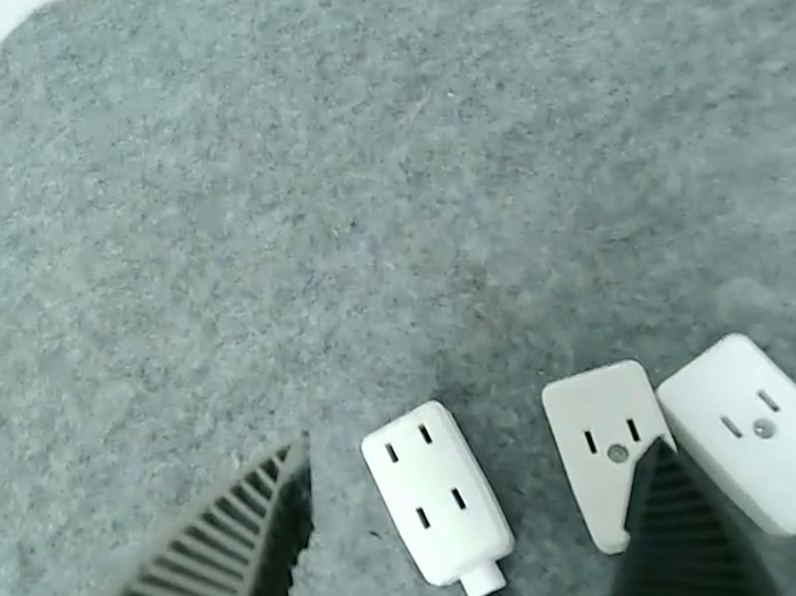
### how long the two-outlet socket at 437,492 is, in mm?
around 54 mm

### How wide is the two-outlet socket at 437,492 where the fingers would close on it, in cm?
around 2.9 cm

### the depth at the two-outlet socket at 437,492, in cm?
around 18.2 cm

